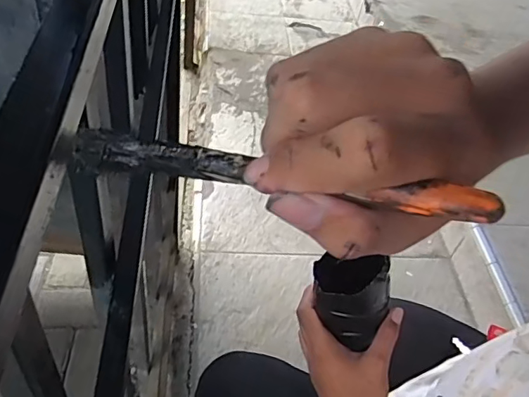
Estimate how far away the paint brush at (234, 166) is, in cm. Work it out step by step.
Edge pixels: (73, 147), (505, 204)
True span across the line of sight ≈ 16.3 cm
Span in pixels = √((505 - 73)² + (204 - 147)²) = 436 px
Focal length ≈ 500 px
Depth = focal length · true span / span in pixels = 500 · 16.3 / 436 = 18.7 cm
